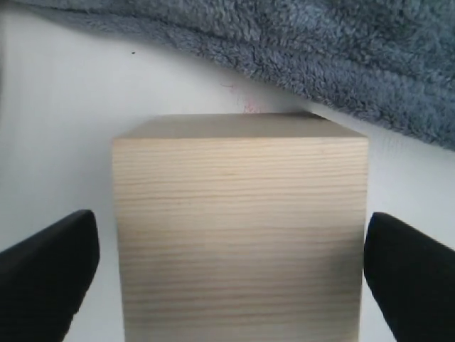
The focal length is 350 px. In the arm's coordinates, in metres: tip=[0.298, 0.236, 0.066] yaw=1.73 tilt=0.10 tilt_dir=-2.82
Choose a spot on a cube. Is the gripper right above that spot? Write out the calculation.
Cube: at (240, 229)
Spot straight below the gripper: (231, 256)
Error right in the image ~ 0.002 m
Error up in the image ~ 0.014 m
Image right, in the arm's axes = (cos(yaw), sin(yaw)) = (cos(1.73), sin(1.73)) = (-0.159, 0.987)
Image up, in the arm's axes = (-sin(yaw), cos(yaw)) = (-0.987, -0.159)
Move = error right * image right + error up * image up = 0.002 * (-0.159, 0.987) + 0.014 * (-0.987, -0.159) = (-0.014, 0.000) m
New position = tip + move = (0.298, 0.236) + (-0.014, 0.000) = (0.284, 0.236) m
Length of the move = sqrt((-0.014)**2 + 0.000**2) = 0.014 m
Lined up (within 0.02 m)? 0.014 < 0.02, so yes
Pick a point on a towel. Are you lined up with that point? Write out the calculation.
Towel: at (320, 50)
Spot straight below the gripper: (231, 256)
Error right in the image ~ 0.032 m
Error up in the image ~ 0.069 m
Image right, in the arm's axes = (cos(yaw), sin(yaw)) = (cos(1.73), sin(1.73)) = (-0.159, 0.987)
Image up, in the arm's axes = (-sin(yaw), cos(yaw)) = (-0.987, -0.159)
Move = error right * image right + error up * image up = 0.032 * (-0.159, 0.987) + 0.069 * (-0.987, -0.159) = (-0.073, 0.021) m
New position = tip + move = (0.298, 0.236) + (-0.073, 0.021) = (0.225, 0.257) m
Length of the move = sqrt((-0.073)**2 + 0.021**2) = 0.076 m
Lined up (within 0.02 m)? 0.076 >= 0.02, so no
